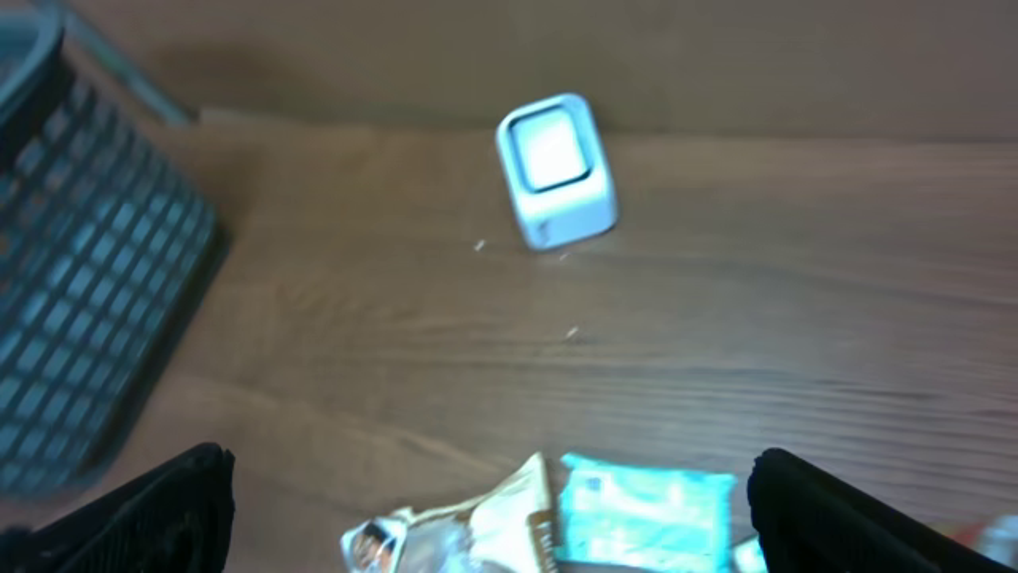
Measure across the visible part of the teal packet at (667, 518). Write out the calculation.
Real size ~ 12.2 cm
Opposite edges: (560, 506), (727, 525)
Size in pixels = sqrt((727 - 560)**2 + (525 - 506)**2) = 168 px
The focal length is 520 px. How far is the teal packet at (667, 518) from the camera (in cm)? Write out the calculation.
Distance = focal length * real size / size in pixels = 520 * 12.2 / 168 = 37.8 cm
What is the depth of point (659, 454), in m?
0.420
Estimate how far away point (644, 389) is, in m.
0.448
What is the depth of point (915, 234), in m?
0.449
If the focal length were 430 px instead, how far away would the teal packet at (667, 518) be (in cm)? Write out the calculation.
Distance = focal length * real size / size in pixels = 430 * 12.2 / 168 = 31.2 cm
